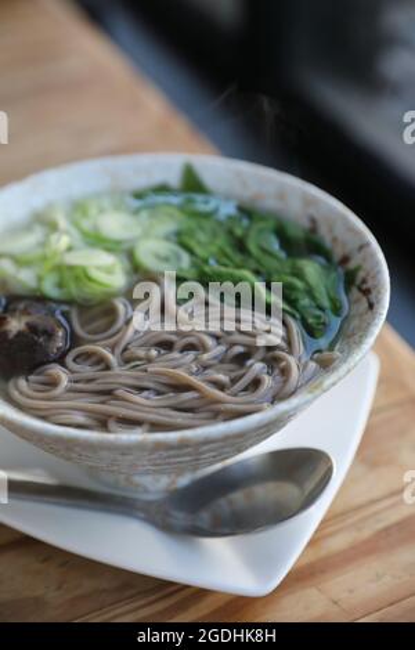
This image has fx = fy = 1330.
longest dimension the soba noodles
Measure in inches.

5.3

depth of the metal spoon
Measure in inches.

21.0

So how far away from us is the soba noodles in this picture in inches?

21.5

